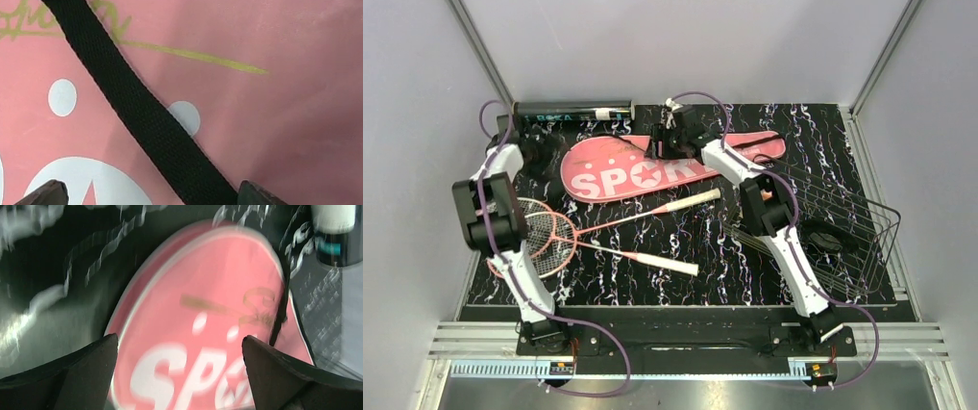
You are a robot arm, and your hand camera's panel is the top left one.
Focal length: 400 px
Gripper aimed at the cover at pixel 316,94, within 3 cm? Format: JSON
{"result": false}
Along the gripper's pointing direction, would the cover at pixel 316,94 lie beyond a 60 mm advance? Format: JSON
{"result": false}
